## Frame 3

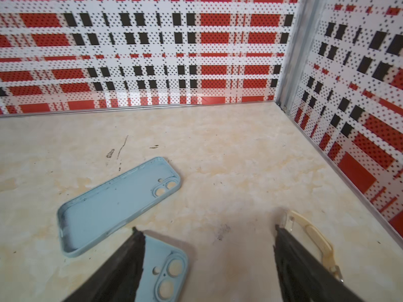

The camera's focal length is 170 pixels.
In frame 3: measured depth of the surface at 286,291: 8.0 cm.
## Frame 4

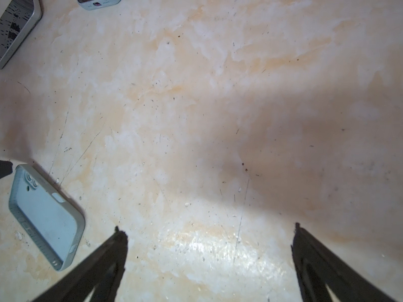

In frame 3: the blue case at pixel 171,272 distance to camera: 18.0 cm.
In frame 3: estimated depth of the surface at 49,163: 29.6 cm.
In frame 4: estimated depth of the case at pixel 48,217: 24.7 cm.
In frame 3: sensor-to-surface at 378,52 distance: 24.3 cm.
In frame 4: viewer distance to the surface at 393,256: 10.4 cm.
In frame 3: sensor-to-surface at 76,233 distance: 21.3 cm.
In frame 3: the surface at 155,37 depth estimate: 38.6 cm.
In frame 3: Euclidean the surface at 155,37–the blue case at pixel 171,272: 42.2 cm.
